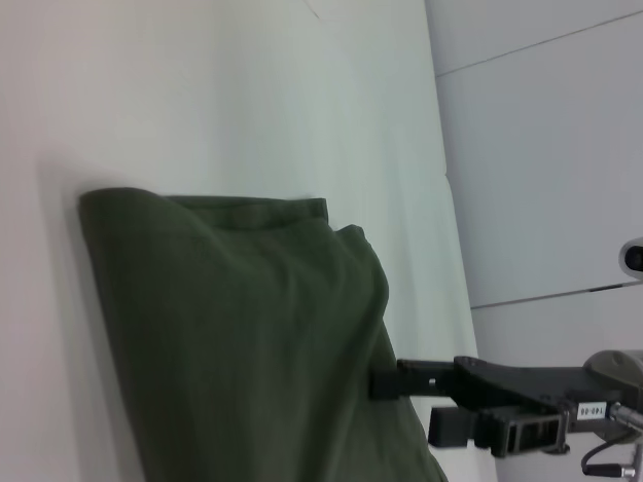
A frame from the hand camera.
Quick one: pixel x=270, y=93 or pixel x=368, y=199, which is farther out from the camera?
pixel x=368, y=199
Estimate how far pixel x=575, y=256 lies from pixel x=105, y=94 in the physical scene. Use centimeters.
75.2 centimetres
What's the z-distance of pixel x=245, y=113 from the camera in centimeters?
38.8 centimetres
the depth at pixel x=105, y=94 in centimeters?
27.3 centimetres
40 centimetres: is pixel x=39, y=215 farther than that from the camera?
no
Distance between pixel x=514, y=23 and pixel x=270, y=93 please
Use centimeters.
67.0 centimetres
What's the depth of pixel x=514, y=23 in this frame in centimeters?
96.5 centimetres
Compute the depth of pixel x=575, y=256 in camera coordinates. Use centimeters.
87.5 centimetres
